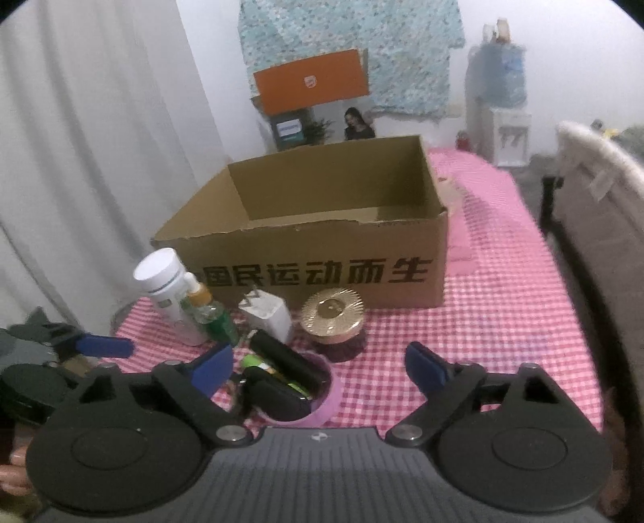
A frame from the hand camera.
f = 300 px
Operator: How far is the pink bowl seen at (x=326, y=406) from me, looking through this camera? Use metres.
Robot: ~0.205 metres.
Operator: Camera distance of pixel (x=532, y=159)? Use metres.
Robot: ~1.420 metres.
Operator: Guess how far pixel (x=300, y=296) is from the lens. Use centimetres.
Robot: ~30.2 centimetres.
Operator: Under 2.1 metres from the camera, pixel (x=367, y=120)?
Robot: Yep.
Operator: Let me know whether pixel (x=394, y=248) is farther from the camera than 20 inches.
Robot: Nope.
